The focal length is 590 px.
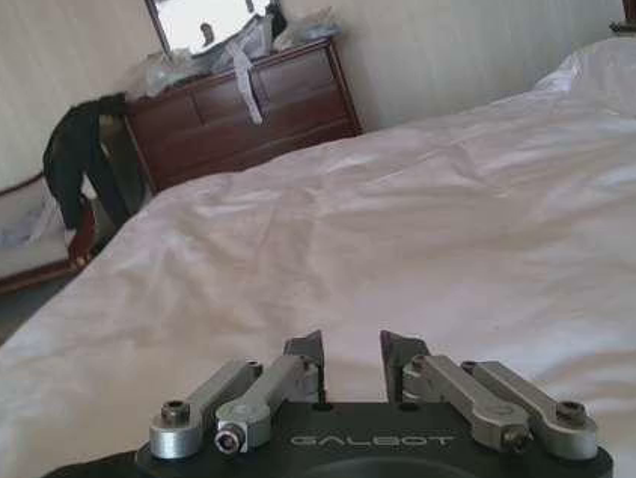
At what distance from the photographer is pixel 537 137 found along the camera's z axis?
102.3 centimetres

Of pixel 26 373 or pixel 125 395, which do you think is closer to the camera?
pixel 125 395

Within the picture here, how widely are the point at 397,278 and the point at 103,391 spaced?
333 millimetres

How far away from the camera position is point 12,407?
2.119 feet

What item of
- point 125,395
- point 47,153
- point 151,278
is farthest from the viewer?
point 47,153

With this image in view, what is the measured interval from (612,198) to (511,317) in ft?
0.778

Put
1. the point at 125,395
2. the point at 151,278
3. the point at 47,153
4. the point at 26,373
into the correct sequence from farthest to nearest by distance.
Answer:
the point at 47,153, the point at 151,278, the point at 26,373, the point at 125,395

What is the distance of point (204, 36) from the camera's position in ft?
10.833

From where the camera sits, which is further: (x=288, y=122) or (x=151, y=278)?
(x=288, y=122)

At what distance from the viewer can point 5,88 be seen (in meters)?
3.490

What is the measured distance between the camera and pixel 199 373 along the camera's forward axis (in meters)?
0.587

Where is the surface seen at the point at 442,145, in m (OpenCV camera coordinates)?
(0.254, -0.191, 1.197)

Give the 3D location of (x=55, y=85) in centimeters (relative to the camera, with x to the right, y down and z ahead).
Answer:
(-156.4, -91.6, 347.0)

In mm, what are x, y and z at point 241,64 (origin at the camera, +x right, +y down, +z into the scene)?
(-375, -863, 2877)

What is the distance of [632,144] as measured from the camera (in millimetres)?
813

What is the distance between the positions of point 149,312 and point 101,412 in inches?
8.84

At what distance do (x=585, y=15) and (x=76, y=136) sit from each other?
9.090ft

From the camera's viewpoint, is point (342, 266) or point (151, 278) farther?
point (151, 278)

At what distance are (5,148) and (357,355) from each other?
12.135ft

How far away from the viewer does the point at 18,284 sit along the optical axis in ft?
10.392

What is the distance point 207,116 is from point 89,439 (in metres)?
2.628

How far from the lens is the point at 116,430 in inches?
21.43

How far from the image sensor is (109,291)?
961 mm
